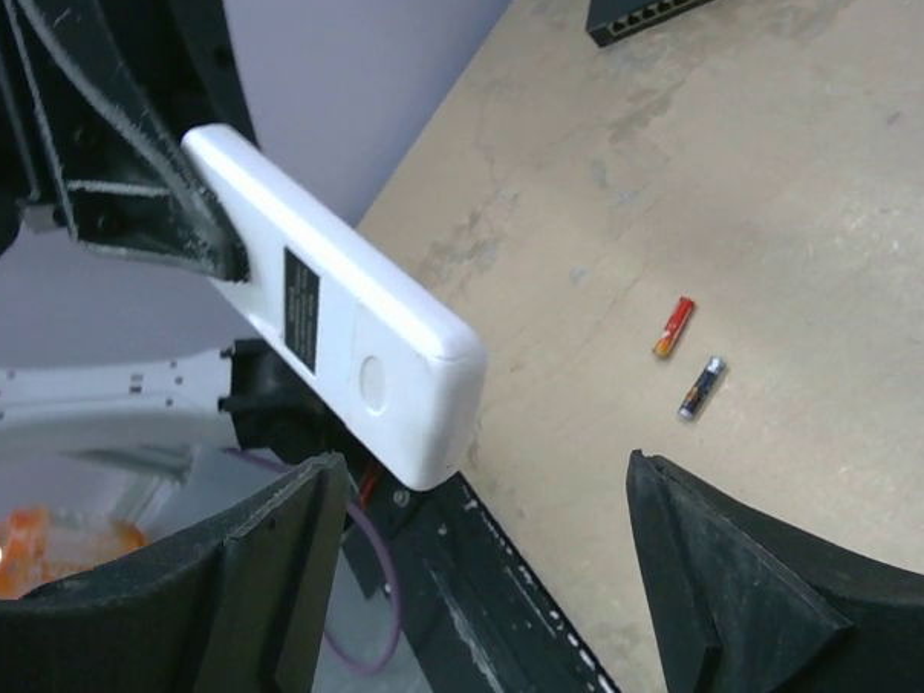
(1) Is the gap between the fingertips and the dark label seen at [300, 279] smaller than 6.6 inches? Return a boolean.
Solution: true
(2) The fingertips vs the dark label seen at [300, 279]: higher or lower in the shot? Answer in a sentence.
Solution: The fingertips are lower in the shot.
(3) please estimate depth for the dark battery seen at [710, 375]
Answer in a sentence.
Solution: The dark battery seen at [710, 375] sits 16.2 inches from the camera.
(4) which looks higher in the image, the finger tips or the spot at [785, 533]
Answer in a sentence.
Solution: In the image, the finger tips appear higher than the spot at [785, 533].
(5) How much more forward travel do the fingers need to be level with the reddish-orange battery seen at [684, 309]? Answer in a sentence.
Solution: The forward distance from the fingertips along the tool axis to the reddish-orange battery seen at [684, 309] is 9.2 inches.
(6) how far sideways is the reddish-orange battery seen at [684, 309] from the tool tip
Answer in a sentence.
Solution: Relative to the jaws, the side-to-side position of the reddish-orange battery seen at [684, 309] is 5.0 inches right.
